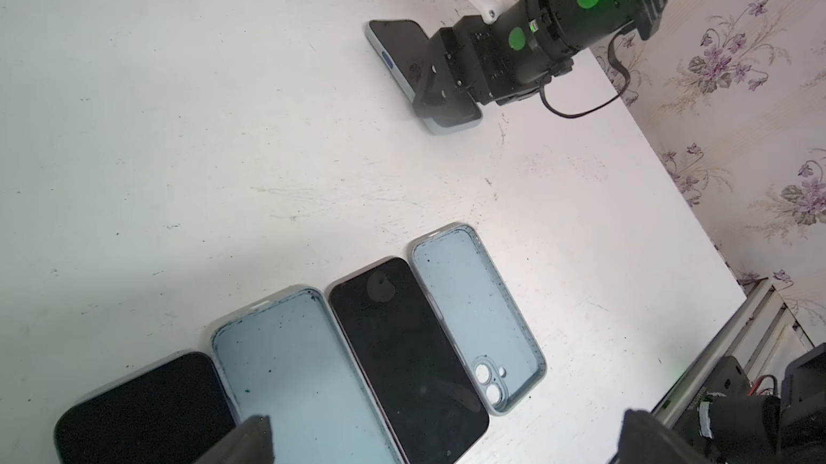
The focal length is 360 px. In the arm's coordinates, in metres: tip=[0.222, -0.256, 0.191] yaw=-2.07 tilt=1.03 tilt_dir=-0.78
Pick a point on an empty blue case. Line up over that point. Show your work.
Empty blue case: pixel (299, 383)
Where the gripper would land: (333, 439)
Offset right in the picture ≈ -0.027 m
Offset up in the picture ≈ 0.031 m
Picture right, in the arm's axes = (cos(yaw), sin(yaw)) = (cos(-2.07), sin(-2.07)) = (-0.479, -0.878)
Picture up, in the arm's axes = (-sin(yaw), cos(yaw)) = (0.878, -0.479)
Move = offset right × picture right + offset up × picture up = -0.027 × (-0.479, -0.878) + 0.031 × (0.878, -0.479) = (0.040, 0.009) m
Goal = tip + move = (0.222, -0.256) + (0.040, 0.009) = (0.262, -0.247) m
Distance to move = √(0.040² + 0.009²) = 0.041 m
Already lined up (within 0.02 m)? 0.041 ≥ 0.02, so no
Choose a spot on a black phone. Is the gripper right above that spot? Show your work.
Black phone: pixel (133, 439)
Where the gripper would land: (333, 439)
Offset right in the picture ≈ -0.105 m
Offset up in the picture ≈ 0.001 m
Picture right, in the arm's axes = (cos(yaw), sin(yaw)) = (cos(-2.07), sin(-2.07)) = (-0.479, -0.878)
Picture up, in the arm's axes = (-sin(yaw), cos(yaw)) = (0.878, -0.479)
Move = offset right × picture right + offset up × picture up = -0.105 × (-0.479, -0.878) + 0.001 × (0.878, -0.479) = (0.051, 0.092) m
Goal = tip + move = (0.222, -0.256) + (0.051, 0.092) = (0.273, -0.164) m
Distance to move = √(0.051² + 0.092²) = 0.105 m
Lined up (within 0.02 m)? 0.105 ≥ 0.02, so no
